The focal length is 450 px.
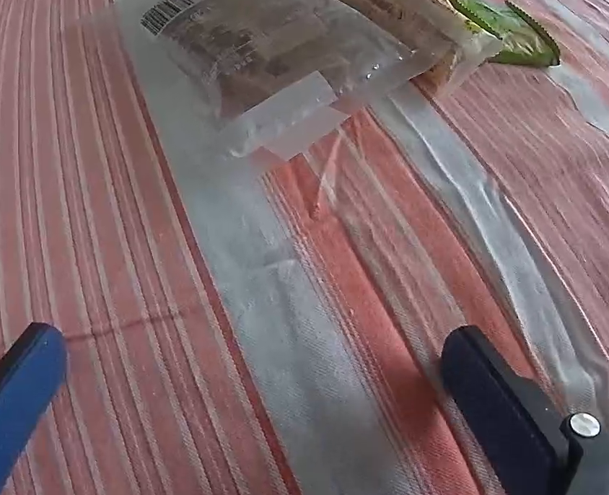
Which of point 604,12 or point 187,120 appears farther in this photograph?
point 604,12

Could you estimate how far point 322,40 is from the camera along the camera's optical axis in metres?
0.150

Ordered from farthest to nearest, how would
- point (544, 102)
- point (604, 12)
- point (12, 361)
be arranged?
point (604, 12) → point (544, 102) → point (12, 361)

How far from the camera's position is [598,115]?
0.598 feet

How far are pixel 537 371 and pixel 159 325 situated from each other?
0.109 m

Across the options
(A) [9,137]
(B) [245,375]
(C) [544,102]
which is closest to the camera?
(B) [245,375]

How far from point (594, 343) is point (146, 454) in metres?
0.136

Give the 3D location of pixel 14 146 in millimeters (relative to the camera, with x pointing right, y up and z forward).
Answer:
(-108, 36, 136)

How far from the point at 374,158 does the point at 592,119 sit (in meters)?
0.128

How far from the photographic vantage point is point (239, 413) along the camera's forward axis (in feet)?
0.337

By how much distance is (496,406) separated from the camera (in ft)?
0.278

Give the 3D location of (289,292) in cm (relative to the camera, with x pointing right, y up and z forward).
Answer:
(-0.4, -1.2, 12.1)

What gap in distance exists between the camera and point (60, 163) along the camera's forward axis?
5.31 inches

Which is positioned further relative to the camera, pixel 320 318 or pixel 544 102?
pixel 544 102

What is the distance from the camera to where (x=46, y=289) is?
11.2cm

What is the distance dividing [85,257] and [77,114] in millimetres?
65

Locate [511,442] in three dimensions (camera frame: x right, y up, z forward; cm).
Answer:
(4.3, -4.0, 7.7)

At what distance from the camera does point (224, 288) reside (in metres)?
0.119

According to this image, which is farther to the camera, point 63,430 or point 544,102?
point 544,102

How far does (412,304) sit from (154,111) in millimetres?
112

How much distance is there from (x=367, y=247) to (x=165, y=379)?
68 millimetres

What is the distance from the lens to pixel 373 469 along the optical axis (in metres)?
0.099

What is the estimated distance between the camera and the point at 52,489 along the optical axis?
0.278 ft
